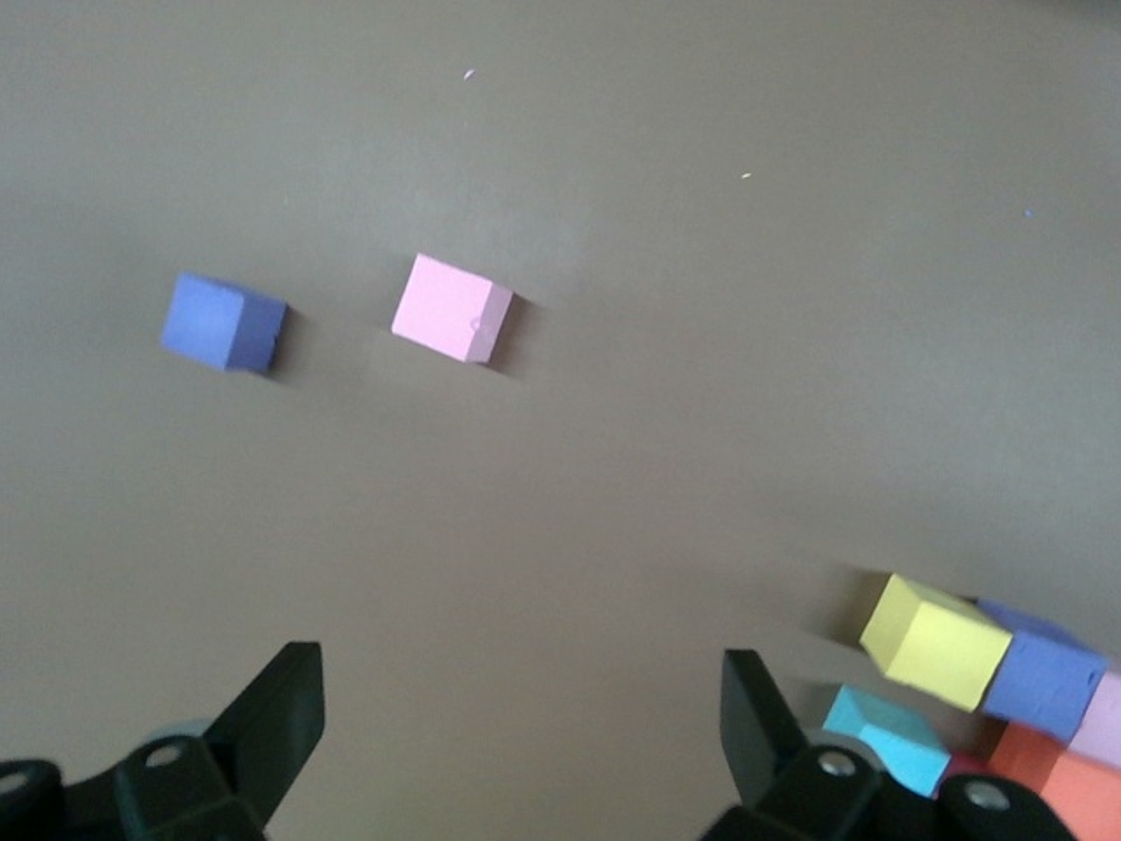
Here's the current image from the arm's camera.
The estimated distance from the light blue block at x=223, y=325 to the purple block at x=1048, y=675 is 64 cm.
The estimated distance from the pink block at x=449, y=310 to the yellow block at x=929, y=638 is 40 cm.
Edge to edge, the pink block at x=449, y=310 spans 7 cm.
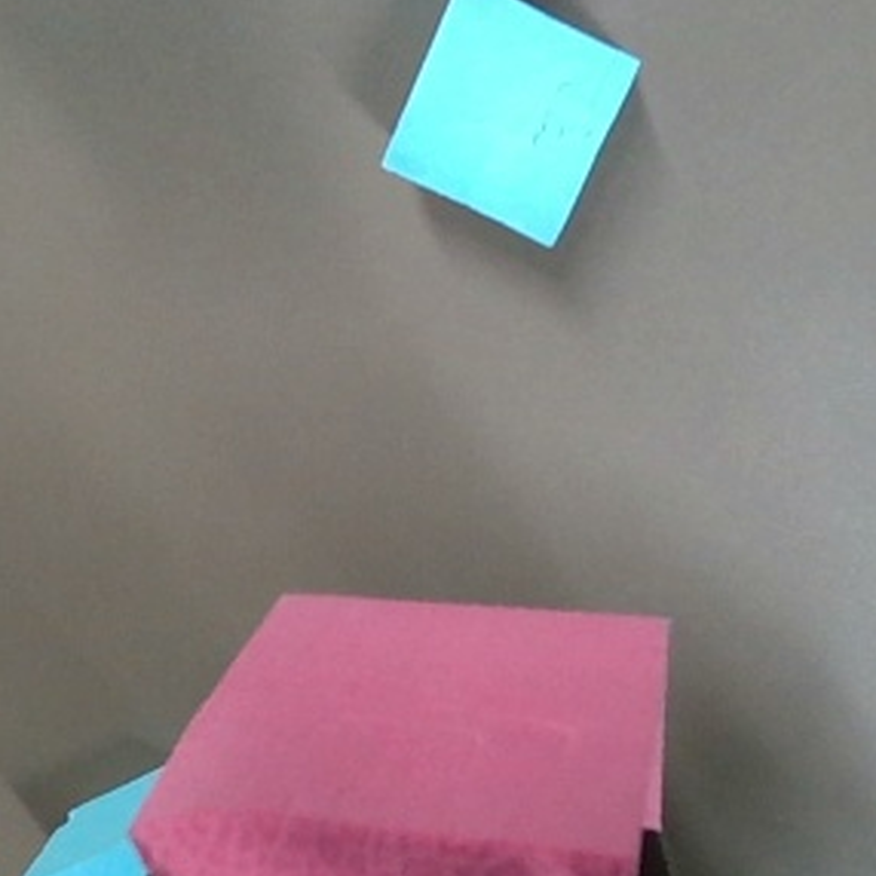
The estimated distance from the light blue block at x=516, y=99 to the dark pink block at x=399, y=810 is 27 cm.
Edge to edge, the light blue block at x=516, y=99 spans 6 cm.
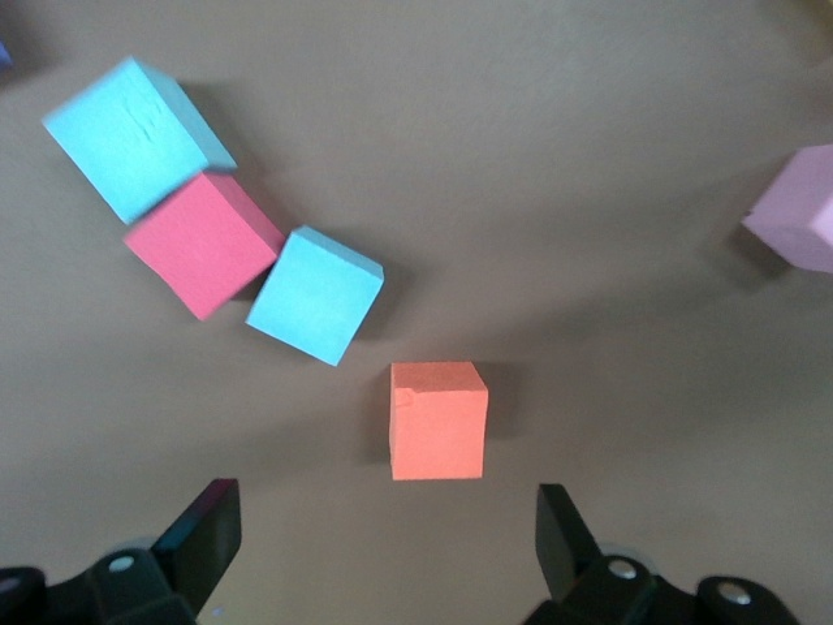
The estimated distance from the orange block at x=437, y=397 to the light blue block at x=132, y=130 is 22 cm.
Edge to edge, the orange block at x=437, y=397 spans 6 cm.
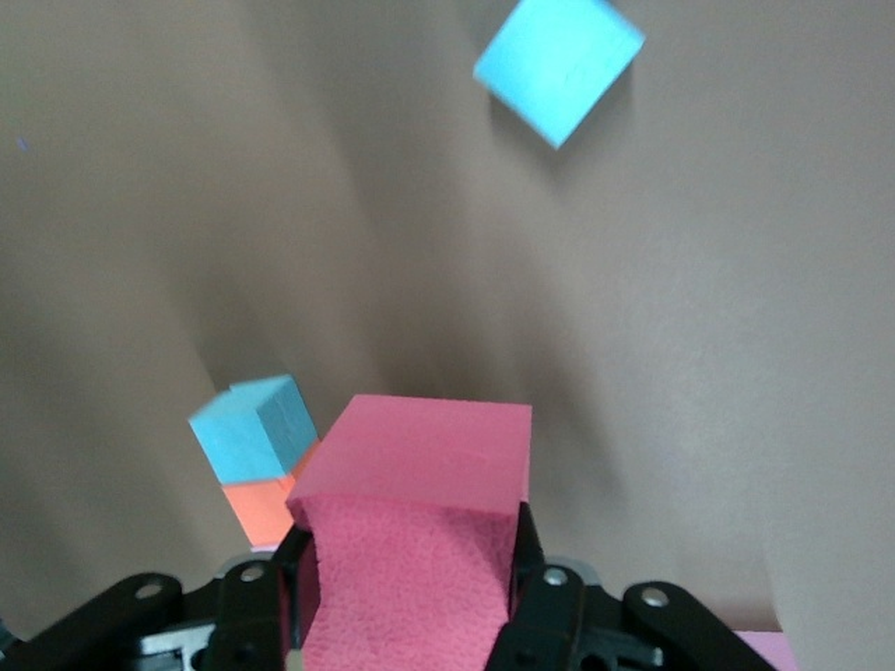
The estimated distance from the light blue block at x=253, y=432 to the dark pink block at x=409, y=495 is 30 cm.
